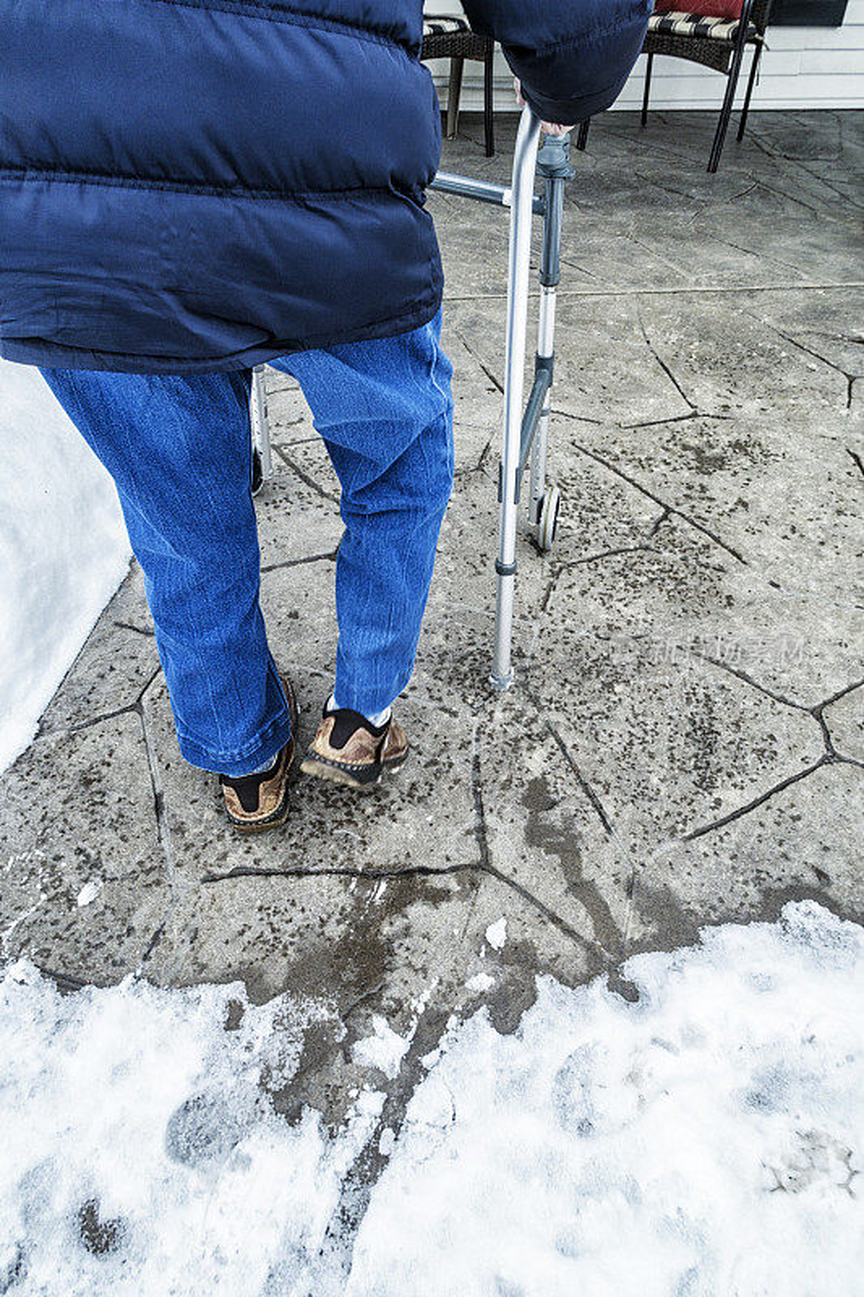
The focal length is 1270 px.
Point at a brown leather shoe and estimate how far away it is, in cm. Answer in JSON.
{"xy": [265, 787], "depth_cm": 176.8}
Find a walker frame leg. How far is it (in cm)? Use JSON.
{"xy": [514, 391], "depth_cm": 177.4}
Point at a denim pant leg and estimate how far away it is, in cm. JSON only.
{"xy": [190, 548], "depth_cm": 148.6}
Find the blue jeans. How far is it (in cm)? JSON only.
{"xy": [219, 530], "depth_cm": 149.3}
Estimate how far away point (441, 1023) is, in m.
1.58
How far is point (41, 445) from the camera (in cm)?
217.8
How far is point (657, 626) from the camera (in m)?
2.18
